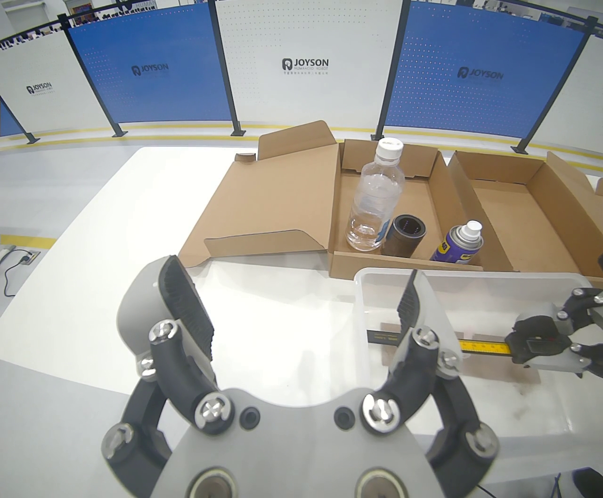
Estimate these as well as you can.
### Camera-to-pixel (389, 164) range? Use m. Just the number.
0.28

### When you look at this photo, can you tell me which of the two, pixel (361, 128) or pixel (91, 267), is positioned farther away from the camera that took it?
pixel (361, 128)

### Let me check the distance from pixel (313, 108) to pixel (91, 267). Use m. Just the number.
2.39

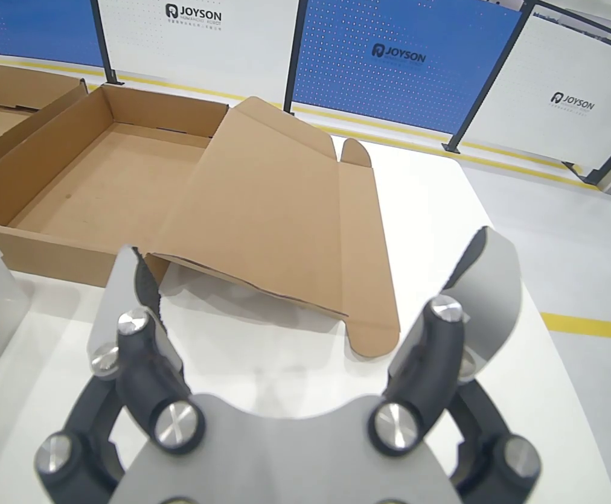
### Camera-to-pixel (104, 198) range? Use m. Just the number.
0.36

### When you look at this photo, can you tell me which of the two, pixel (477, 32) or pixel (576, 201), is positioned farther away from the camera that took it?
pixel (576, 201)

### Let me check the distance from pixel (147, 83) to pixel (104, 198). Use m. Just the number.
2.51

